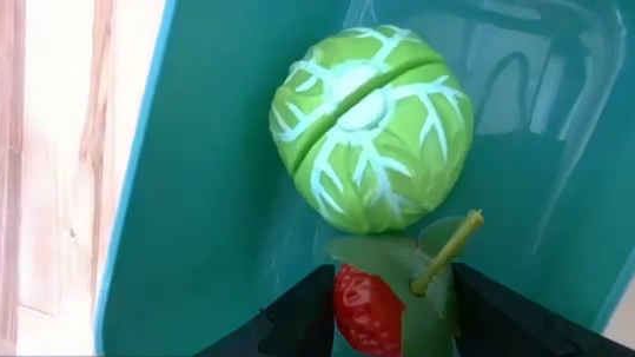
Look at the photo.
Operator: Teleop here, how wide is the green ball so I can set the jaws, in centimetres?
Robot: Around 4.3 cm across.
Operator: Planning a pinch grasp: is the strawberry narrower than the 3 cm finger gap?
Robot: Yes
